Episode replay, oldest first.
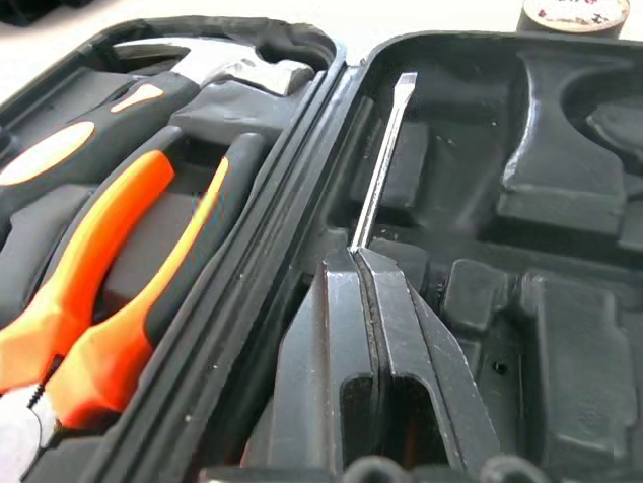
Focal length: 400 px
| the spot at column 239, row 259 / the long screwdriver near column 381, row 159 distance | 5.9 centimeters |
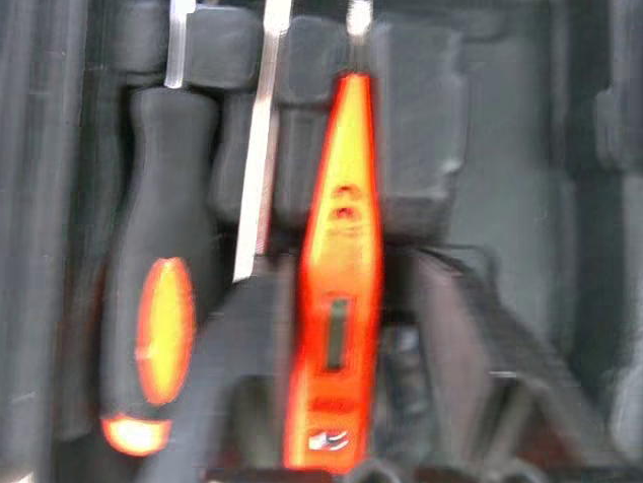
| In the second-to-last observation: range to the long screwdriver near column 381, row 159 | 13.5 centimeters |
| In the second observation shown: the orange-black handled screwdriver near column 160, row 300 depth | 8.5 centimeters |
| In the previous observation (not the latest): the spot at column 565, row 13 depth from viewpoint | 19.8 centimeters |
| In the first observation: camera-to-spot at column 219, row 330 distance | 9.8 centimeters |
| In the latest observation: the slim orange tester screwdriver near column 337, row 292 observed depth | 8.8 centimeters |
